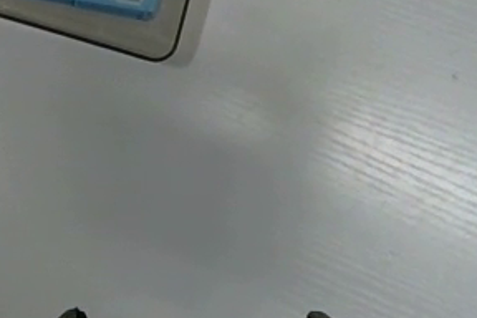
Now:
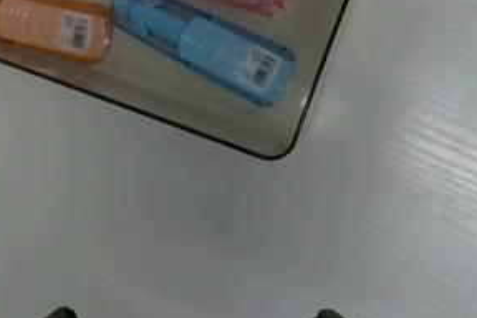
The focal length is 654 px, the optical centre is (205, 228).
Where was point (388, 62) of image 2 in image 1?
out of view
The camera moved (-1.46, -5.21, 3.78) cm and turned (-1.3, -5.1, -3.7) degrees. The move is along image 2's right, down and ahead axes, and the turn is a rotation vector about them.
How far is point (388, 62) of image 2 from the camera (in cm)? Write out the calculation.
Match in image 1: out of view, so can't triangulate
Depth by eye ≈ 27.6 cm
